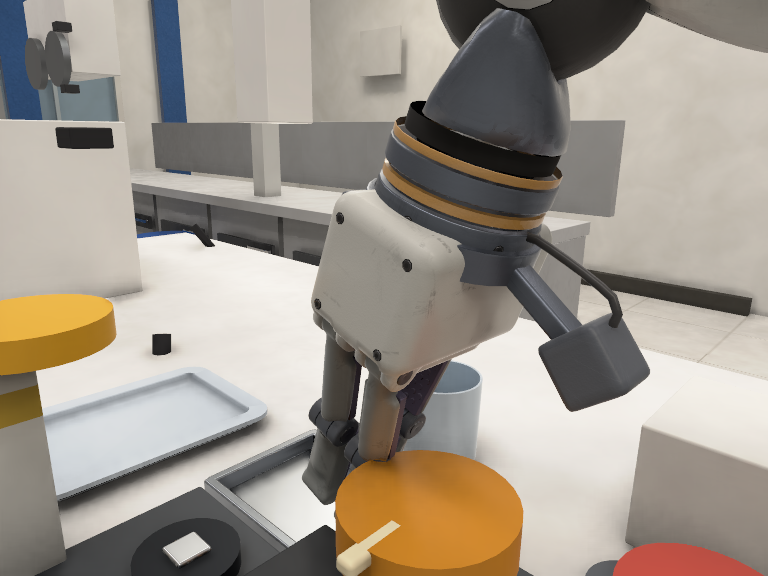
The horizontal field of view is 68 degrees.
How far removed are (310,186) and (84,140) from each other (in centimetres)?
596.6

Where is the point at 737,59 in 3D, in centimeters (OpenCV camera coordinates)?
(213.8, -138.2, 342.1)

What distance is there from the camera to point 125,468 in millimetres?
439

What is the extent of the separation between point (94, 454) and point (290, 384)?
8.11 inches

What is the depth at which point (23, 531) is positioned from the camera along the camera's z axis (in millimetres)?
272

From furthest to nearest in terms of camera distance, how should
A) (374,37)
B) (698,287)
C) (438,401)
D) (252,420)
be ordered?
(374,37) > (698,287) > (252,420) > (438,401)

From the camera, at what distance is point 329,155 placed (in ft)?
11.132

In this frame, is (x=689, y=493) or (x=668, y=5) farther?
(x=689, y=493)

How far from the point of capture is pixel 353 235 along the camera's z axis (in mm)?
195

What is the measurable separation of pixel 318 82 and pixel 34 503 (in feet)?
20.269

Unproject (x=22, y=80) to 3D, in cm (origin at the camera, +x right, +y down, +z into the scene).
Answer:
(-275.1, -157.9, 430.4)

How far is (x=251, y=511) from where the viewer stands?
380mm

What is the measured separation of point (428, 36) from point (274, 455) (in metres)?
5.064

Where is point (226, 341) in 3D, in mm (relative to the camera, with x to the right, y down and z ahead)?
(-208, 71, 747)

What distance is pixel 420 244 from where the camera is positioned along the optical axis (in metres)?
0.178

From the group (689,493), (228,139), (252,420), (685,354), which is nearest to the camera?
(689,493)

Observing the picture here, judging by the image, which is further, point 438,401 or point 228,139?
point 228,139

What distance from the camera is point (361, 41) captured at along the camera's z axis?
5.290 m

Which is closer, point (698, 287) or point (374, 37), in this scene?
point (698, 287)

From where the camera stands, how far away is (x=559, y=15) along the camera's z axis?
0.154m

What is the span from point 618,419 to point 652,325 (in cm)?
313.9

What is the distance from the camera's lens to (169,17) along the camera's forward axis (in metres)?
5.005

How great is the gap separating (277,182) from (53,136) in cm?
209.0
